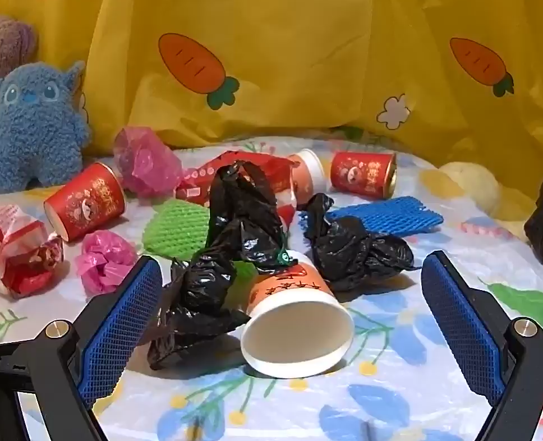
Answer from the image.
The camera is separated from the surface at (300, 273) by 23.3 cm.
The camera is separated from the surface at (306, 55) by 47.6 cm.
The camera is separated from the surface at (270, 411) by 19.8 cm.
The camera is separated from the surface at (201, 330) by 20.1 cm.
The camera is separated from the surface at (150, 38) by 47.0 cm.
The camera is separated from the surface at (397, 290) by 30.3 cm.
